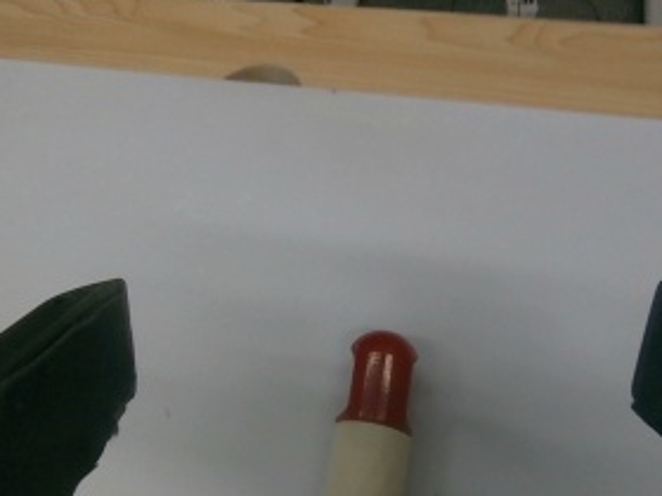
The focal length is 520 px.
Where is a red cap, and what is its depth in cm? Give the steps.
Location: (384, 353)
Edges: (375, 422), (392, 334)
Apparent size = sqrt((392 - 375)^2 + (422 - 334)^2) = 90 px
Physical size ≈ 2.8 cm
Distance = focal length * physical size / apparent size = 520 * 2.8 / 90 = 16.2 cm
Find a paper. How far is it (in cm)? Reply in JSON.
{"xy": [303, 218], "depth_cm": 21.4}
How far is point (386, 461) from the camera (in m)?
0.144
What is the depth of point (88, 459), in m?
0.073
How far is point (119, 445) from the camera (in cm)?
17.2
